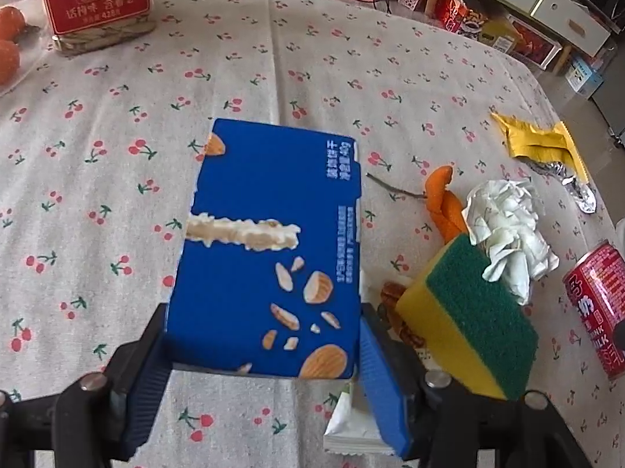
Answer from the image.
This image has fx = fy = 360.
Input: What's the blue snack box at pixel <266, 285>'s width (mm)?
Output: Probably around 56 mm.
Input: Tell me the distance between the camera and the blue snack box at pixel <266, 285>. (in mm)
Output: 107 mm from the camera.
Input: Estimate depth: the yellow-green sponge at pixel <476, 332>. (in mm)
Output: Estimated at 143 mm.
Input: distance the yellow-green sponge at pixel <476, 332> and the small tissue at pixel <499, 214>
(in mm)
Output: Around 73 mm, point to point.
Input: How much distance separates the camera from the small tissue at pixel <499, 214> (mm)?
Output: It's roughly 173 mm from the lens.
